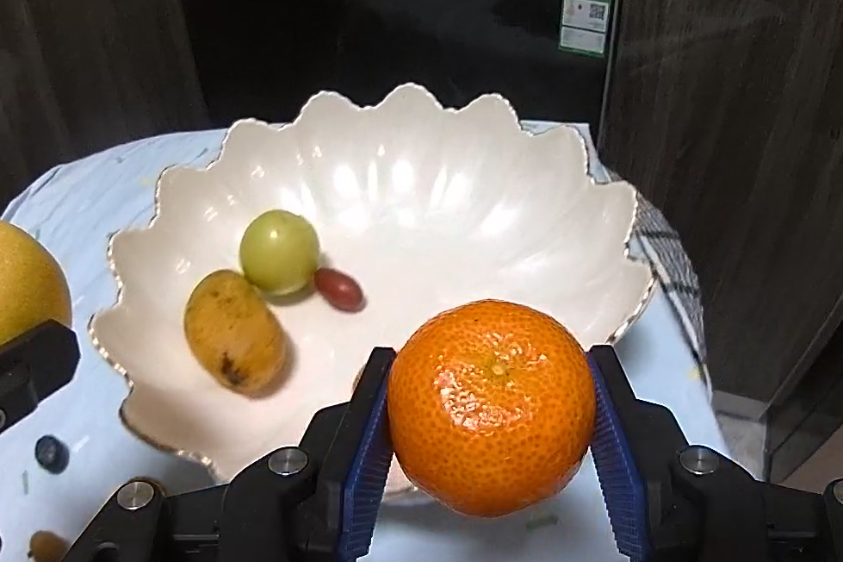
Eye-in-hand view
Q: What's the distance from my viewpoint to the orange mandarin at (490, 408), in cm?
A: 9.0 cm
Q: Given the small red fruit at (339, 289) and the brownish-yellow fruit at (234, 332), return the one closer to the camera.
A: the brownish-yellow fruit
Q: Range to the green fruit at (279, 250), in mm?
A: 270 mm
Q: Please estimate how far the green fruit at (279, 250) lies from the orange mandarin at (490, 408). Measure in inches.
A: 8.4 in
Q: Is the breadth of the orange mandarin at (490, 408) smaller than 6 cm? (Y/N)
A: Y
